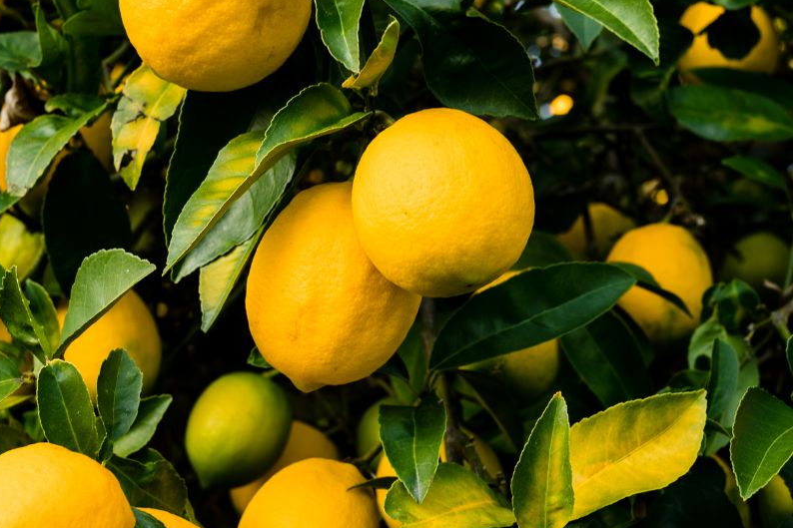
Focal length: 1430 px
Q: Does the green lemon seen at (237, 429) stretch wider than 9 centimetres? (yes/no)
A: No
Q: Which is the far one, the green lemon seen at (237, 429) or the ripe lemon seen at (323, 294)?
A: The green lemon
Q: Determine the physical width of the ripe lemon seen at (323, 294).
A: 6 centimetres
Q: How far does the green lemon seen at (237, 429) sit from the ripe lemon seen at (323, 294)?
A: 16 centimetres
